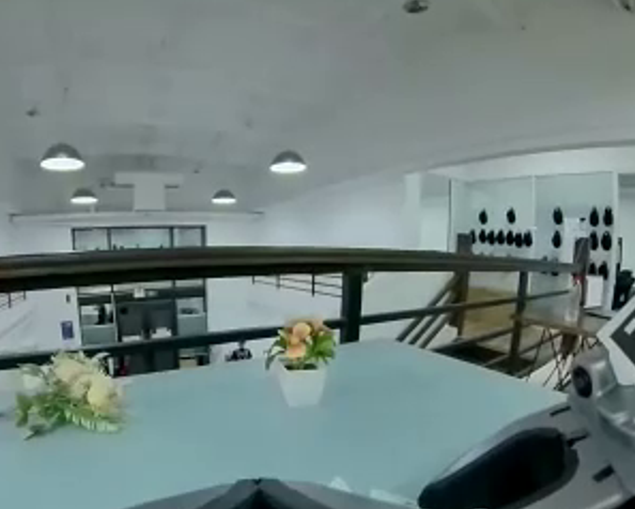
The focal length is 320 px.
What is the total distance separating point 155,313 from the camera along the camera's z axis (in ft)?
21.498

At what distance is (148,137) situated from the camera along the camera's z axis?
4.714m

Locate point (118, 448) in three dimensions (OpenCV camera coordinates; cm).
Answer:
(-24.5, 24.0, 30.7)

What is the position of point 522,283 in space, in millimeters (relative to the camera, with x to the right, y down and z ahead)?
(1238, 134, 1852)

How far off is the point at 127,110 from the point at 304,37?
2.578 meters

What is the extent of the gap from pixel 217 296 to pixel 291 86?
15.376 ft

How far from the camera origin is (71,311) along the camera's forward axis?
5428 mm

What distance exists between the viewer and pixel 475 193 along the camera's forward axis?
536.1 centimetres

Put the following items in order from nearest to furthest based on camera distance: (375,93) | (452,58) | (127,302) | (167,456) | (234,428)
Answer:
(167,456)
(234,428)
(452,58)
(375,93)
(127,302)

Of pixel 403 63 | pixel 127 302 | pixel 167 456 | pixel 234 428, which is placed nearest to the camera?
pixel 167 456

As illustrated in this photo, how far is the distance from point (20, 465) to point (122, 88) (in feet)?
14.990

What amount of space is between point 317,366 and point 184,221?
6.256 meters

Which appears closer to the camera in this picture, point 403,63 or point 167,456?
point 167,456

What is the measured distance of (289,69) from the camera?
3.838 metres

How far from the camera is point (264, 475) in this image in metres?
0.297

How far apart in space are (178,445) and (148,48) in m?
4.044

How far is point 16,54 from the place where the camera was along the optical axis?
228.8 cm

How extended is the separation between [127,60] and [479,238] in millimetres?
5582

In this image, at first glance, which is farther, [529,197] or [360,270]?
[529,197]

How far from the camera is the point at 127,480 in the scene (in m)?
0.253

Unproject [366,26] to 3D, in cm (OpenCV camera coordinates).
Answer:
(58.1, -238.1, 318.5)

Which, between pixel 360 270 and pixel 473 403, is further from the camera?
pixel 360 270

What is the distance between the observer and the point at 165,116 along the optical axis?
4358 mm
